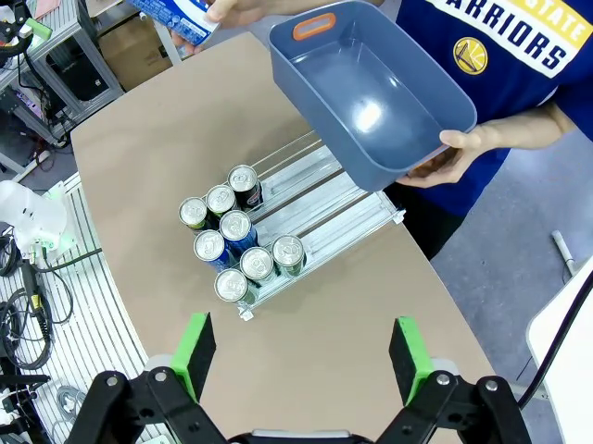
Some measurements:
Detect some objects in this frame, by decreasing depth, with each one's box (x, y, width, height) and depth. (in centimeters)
cardboard box: [99, 17, 72, 74], 158.9 cm
white table: [0, 173, 168, 271], 74.9 cm
soda can: [228, 165, 35, 45], 57.6 cm
soda can: [206, 185, 32, 32], 56.2 cm
soda can: [179, 197, 29, 35], 55.9 cm
soda can: [220, 210, 38, 47], 53.3 cm
soda can: [194, 230, 39, 42], 52.4 cm
soda can: [271, 235, 36, 42], 51.8 cm
soda can: [240, 247, 37, 40], 51.5 cm
soda can: [214, 268, 44, 36], 50.8 cm

